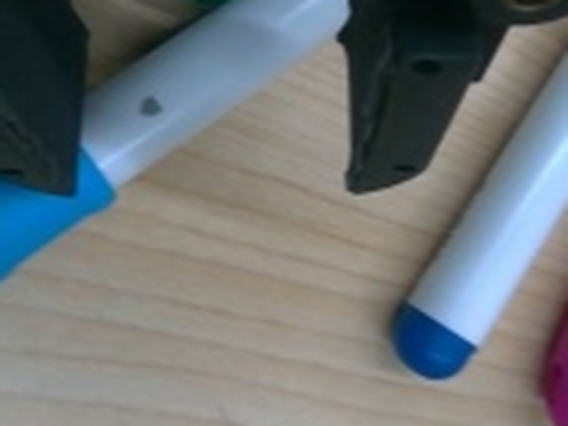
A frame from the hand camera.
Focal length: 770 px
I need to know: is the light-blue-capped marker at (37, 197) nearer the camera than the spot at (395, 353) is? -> yes
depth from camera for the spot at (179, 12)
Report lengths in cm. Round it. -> about 13 centimeters
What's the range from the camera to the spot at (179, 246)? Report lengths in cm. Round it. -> about 13 centimeters
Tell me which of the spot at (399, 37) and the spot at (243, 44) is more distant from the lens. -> the spot at (243, 44)
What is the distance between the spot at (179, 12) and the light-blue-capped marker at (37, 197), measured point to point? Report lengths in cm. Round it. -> about 5 centimeters
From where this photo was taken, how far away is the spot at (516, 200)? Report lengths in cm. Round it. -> about 14 centimeters
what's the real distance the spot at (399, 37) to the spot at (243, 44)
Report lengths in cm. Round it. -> about 5 centimeters
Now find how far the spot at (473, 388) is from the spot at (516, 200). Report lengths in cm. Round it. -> about 4 centimeters
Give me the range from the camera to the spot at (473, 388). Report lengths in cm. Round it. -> about 15 centimeters
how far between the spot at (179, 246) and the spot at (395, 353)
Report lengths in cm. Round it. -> about 4 centimeters
